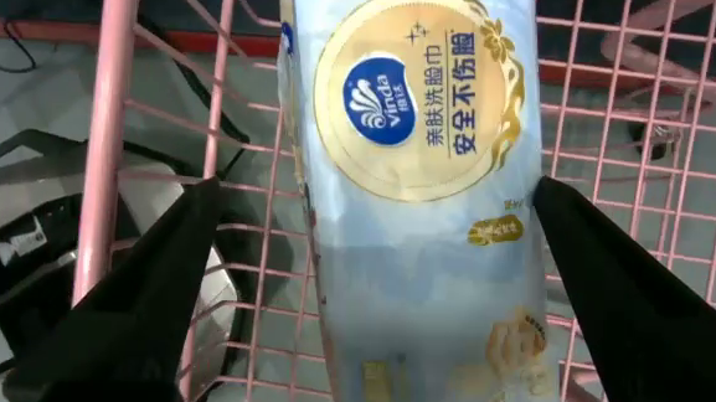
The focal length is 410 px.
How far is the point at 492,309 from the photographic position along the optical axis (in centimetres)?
11.9

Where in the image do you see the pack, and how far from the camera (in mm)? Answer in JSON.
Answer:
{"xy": [415, 194], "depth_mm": 116}

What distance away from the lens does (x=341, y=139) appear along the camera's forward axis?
4.60 inches

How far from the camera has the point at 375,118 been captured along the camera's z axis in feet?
0.379

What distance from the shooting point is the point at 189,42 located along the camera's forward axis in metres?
0.786

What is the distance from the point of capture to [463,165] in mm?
117

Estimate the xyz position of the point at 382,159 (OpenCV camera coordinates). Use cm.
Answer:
(0.7, -1.2, 11.6)

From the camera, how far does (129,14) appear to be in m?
0.115

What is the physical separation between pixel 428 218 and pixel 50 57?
1.059 metres

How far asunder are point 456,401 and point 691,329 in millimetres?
65

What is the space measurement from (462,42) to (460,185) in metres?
0.041

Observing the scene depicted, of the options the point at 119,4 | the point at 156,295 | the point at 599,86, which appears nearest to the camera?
the point at 156,295

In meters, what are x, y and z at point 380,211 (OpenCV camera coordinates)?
(0.006, 0.003, 0.116)

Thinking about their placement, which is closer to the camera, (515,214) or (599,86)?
(515,214)

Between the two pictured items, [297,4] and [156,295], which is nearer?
[156,295]

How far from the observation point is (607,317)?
9.1 cm

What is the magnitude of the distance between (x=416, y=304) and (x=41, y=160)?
764mm

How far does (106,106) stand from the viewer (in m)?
0.112
